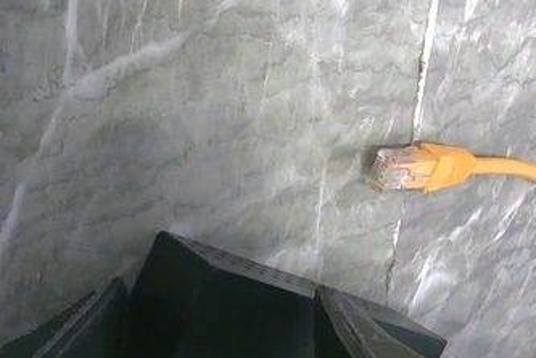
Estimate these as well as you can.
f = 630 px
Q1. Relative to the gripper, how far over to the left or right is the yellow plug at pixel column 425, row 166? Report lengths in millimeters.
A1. right: 60

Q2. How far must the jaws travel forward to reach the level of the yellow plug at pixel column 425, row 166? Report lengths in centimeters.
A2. 5.1

